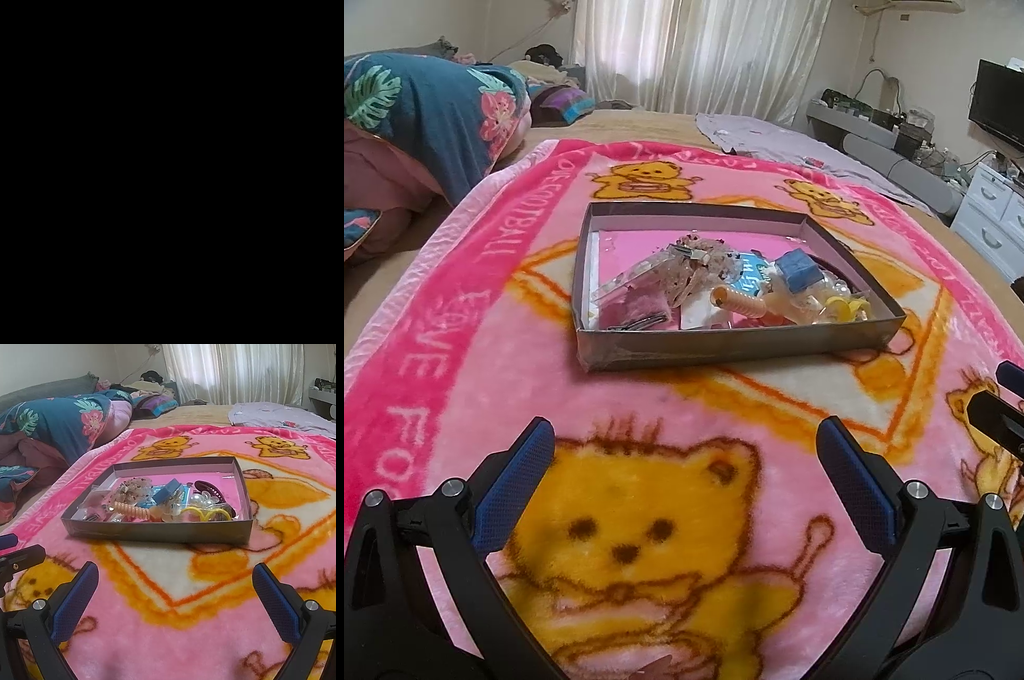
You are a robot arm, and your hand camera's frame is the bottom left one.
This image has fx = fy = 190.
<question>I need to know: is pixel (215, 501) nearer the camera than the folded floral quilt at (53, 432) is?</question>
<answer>Yes</answer>
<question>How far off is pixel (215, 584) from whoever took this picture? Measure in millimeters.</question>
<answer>About 197 millimetres</answer>
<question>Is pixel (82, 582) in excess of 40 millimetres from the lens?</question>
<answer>Yes</answer>
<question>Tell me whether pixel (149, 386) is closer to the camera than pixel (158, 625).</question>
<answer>No</answer>
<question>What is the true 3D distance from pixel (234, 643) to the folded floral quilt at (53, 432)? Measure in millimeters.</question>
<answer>About 687 millimetres</answer>
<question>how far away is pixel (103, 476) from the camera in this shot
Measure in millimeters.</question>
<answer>About 427 millimetres</answer>
